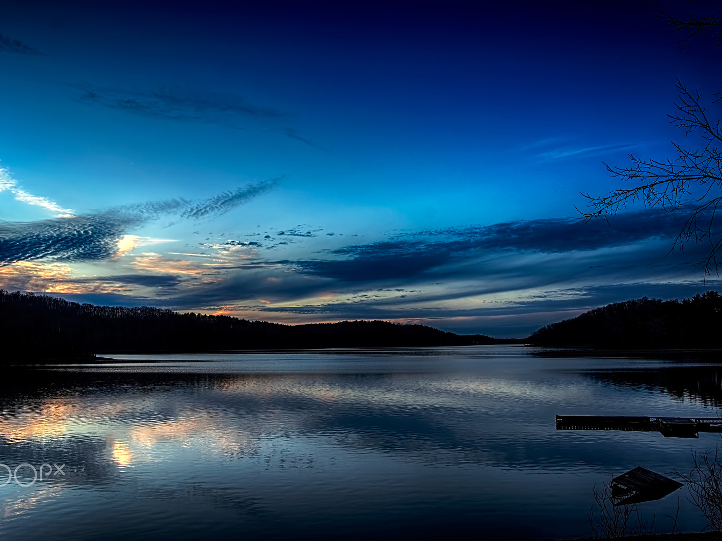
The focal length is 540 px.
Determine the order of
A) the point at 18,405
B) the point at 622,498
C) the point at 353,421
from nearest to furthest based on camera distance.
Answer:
the point at 622,498 → the point at 353,421 → the point at 18,405

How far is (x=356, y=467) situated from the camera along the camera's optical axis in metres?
19.8

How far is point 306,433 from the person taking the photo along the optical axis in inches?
1061

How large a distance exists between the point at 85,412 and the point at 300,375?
1523 inches

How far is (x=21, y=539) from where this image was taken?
12.6 metres

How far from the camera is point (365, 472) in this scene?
1914cm

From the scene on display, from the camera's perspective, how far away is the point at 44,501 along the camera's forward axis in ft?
51.1

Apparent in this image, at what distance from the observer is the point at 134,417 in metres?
32.8

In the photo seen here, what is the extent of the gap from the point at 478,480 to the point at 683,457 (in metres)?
9.73

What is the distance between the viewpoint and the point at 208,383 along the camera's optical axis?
59284mm

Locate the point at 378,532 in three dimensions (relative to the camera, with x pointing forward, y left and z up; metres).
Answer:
(13.19, -0.42, -6.46)

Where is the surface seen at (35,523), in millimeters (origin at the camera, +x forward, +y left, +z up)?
(13592, 8377, -6551)

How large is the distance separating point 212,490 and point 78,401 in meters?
30.5

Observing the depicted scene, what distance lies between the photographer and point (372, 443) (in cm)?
2431

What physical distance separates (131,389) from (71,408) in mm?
16169

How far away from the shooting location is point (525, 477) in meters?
18.4

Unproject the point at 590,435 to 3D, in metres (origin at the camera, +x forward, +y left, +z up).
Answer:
(26.14, -11.05, -7.98)

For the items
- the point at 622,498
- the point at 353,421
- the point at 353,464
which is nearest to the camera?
the point at 622,498

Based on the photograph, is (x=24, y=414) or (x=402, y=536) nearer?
(x=402, y=536)

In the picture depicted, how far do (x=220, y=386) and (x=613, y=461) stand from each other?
43.8 metres

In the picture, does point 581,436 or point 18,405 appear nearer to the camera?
point 581,436

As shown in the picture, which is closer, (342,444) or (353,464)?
(353,464)

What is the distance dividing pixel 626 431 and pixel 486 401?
13346 mm
